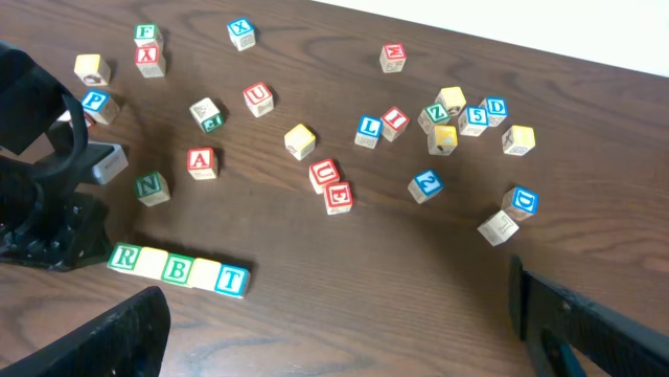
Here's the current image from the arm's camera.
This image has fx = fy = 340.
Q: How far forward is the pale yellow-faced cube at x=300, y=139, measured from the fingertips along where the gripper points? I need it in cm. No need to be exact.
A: 36 cm
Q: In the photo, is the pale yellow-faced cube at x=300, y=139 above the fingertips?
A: yes
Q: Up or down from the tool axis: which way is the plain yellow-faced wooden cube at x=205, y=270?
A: down
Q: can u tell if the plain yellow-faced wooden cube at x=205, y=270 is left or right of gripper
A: left
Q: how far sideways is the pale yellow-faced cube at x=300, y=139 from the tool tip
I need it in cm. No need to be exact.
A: left 4 cm
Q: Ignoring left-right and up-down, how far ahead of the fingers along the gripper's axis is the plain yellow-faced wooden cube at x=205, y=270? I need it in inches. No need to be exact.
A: 9 in
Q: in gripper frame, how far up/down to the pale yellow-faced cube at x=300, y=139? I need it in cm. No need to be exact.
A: down 6 cm
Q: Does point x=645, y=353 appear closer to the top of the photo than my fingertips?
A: no
